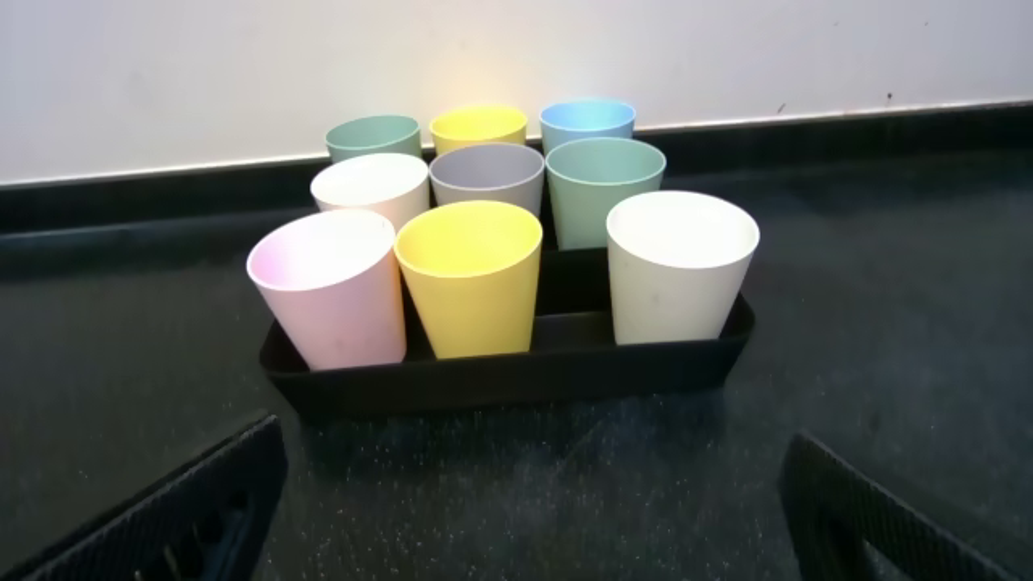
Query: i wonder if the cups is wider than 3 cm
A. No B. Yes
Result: B.
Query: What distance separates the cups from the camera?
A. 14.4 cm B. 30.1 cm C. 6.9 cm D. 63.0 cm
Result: B.
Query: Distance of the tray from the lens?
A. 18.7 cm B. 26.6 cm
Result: B.
